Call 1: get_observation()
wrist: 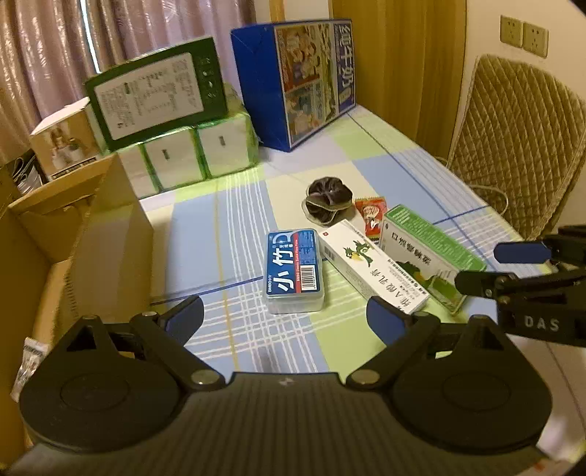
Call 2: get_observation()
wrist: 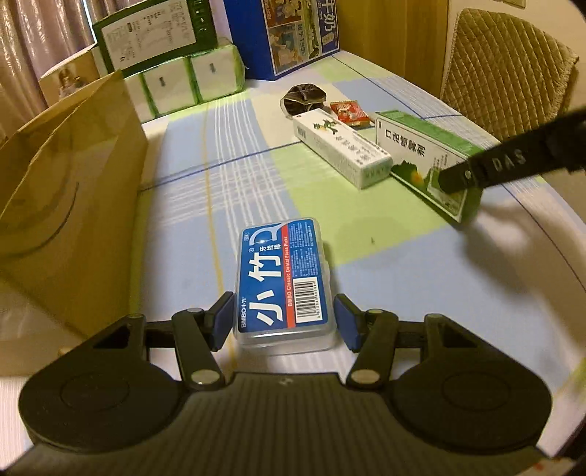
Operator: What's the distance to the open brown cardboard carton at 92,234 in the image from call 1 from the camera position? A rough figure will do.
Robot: 18cm.
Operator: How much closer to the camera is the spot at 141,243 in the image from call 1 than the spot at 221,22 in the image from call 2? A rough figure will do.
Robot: 17cm.
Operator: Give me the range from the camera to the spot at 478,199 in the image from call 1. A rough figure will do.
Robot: 35cm.
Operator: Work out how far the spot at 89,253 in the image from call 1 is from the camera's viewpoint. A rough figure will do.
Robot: 17cm.
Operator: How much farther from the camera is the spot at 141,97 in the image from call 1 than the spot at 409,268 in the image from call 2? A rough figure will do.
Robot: 14cm.
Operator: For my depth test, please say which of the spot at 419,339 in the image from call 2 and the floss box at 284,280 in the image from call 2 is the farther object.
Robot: The floss box at 284,280 in the image from call 2.
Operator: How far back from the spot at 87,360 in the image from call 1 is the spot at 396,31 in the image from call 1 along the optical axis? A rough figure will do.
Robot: 49cm.
